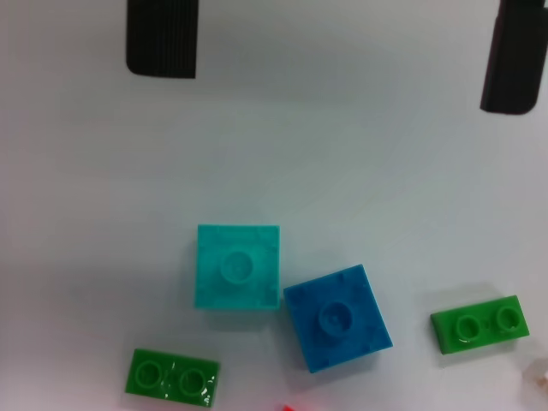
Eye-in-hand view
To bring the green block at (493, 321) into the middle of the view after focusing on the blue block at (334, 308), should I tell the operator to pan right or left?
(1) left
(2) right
2
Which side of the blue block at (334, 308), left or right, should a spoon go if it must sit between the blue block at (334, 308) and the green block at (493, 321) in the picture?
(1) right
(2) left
1
